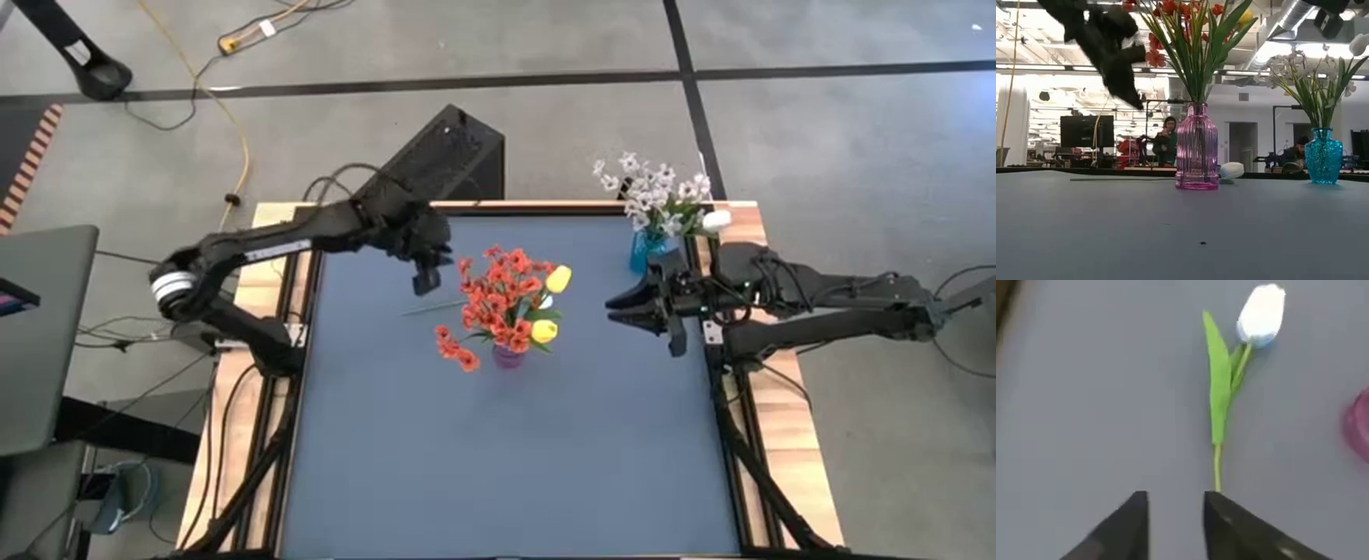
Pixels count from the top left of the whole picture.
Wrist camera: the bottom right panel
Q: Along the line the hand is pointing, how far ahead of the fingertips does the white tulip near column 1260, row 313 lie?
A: Still 23 centimeters.
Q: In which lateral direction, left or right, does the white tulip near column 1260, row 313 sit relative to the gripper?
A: Right, no doubt.
